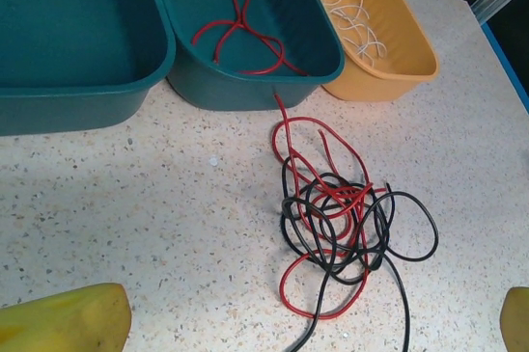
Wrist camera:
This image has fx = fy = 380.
Prompt: If the goal is to get the dark teal bin near (87, 36) farther from the photo's vertical midline, should I tap its right or left side?
Response: Right.

Prompt: Which half, bottom or top, does the dark teal bin near (87, 36) occupy after the frame is given a three-quarter turn anticlockwise?
Response: Top.

